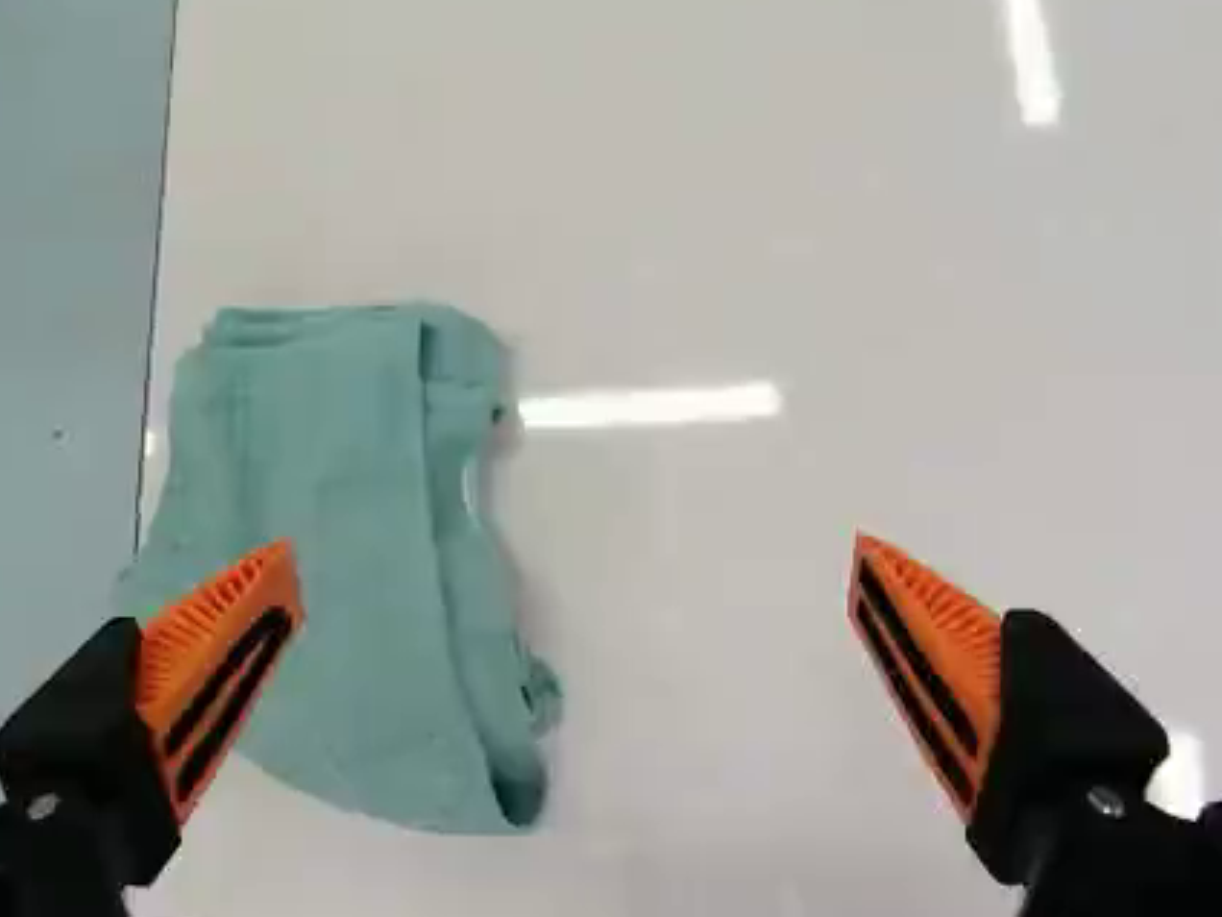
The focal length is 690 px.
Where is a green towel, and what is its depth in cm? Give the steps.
Location: (329, 425)
Opposite edges: (332, 311), (341, 806)
Apparent size = √((341 - 332)² + (806 - 311)²) = 495 px
Physical size ≈ 20.0 cm
Distance from the camera = focal length · physical size / apparent size = 690 · 20.0 / 495 = 27.9 cm
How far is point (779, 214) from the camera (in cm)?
29.8
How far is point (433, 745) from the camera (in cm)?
24.8
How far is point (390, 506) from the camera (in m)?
0.268
